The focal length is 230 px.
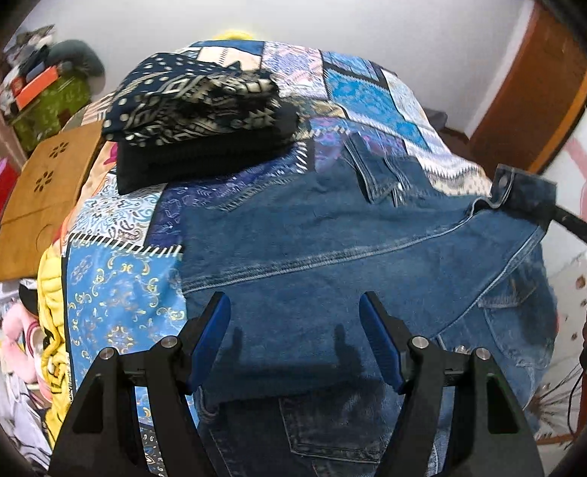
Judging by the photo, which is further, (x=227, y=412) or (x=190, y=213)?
(x=190, y=213)

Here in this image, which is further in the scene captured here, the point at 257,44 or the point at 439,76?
the point at 439,76

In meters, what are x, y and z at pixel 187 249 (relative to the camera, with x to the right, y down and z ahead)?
(-0.106, 0.011, 0.215)

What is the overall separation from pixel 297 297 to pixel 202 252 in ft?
0.331

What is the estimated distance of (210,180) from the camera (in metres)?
0.283

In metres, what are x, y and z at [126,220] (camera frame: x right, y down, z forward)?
(-0.196, -0.021, 0.222)

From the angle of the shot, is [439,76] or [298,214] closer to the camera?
[298,214]

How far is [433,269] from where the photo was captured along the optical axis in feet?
0.723

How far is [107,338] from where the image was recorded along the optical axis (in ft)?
0.535

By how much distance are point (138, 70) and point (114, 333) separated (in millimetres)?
334

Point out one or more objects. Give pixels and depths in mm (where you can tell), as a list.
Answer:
- blue denim jacket (332, 264): 209 mm
- wooden lap table (40, 197)
- brown door (533, 95)
- patterned bedspread (370, 91): 530 mm

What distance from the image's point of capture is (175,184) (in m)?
0.276

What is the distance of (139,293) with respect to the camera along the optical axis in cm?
19.4

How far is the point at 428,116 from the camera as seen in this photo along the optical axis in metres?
1.229

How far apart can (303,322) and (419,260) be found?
145 millimetres

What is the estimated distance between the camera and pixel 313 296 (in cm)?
19.0

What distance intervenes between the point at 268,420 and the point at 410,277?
0.184 m

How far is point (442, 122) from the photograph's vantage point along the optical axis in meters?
1.235
